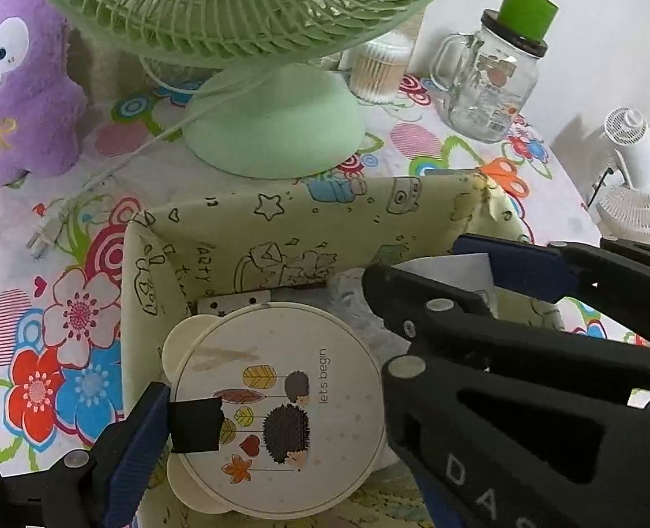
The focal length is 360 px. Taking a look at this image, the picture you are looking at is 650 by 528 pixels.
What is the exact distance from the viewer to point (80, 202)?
0.812 ft

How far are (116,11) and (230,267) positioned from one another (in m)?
0.15

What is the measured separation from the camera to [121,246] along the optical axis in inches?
9.21

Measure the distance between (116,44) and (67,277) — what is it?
172 mm

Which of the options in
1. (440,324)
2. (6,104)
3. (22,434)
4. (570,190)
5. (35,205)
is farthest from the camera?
(570,190)

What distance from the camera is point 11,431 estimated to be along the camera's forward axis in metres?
0.15

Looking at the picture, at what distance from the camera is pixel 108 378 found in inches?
7.40

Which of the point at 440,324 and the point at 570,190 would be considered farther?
the point at 570,190

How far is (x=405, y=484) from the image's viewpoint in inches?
5.89

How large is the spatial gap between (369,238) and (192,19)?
0.14 meters

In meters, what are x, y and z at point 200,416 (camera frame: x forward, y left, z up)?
(0.100, 0.039, -0.049)

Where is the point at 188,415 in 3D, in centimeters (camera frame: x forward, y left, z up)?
(10.0, 4.3, -4.8)

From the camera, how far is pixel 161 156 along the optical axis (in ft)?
0.92

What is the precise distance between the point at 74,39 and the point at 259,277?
1.046ft

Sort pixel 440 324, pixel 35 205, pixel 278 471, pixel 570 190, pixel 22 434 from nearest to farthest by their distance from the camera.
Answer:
pixel 440 324 < pixel 278 471 < pixel 22 434 < pixel 35 205 < pixel 570 190

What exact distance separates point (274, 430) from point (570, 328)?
0.29 metres

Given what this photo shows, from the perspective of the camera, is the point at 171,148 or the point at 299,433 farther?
the point at 171,148

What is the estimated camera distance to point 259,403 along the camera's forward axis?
10.5 centimetres

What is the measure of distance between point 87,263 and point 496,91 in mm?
398

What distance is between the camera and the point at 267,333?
114mm

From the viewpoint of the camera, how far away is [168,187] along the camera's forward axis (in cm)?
26.6

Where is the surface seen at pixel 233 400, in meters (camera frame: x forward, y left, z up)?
(0.104, 0.028, -0.043)

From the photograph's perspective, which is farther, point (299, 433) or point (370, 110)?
point (370, 110)
